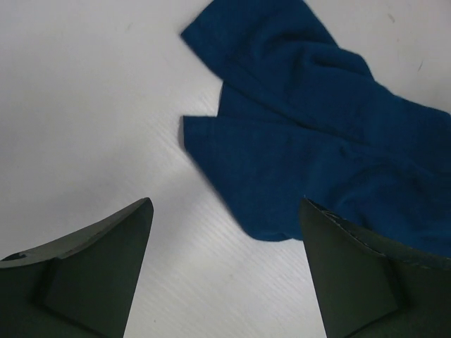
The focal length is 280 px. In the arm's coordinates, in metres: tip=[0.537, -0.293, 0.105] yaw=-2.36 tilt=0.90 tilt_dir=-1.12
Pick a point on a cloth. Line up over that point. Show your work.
Cloth: at (306, 126)
Spot straight below the gripper: (187, 189)
Gap right in the image ≈ 0.114 m
Gap up in the image ≈ 0.055 m
Image right, in the arm's axes = (cos(yaw), sin(yaw)) = (cos(-2.36), sin(-2.36)) = (-0.710, -0.704)
Image up, in the arm's axes = (-sin(yaw), cos(yaw)) = (0.704, -0.710)
Move = gap right × image right + gap up × image up = 0.114 × (-0.710, -0.704) + 0.055 × (0.704, -0.710) = (-0.042, -0.119) m
Goal = tip + move = (0.537, -0.293) + (-0.042, -0.119) = (0.495, -0.412) m
Distance to move = √((-0.042)² + (-0.119)²) = 0.126 m
Lined up before the move (within 0.02 m)? 0.126 ≥ 0.02, so no
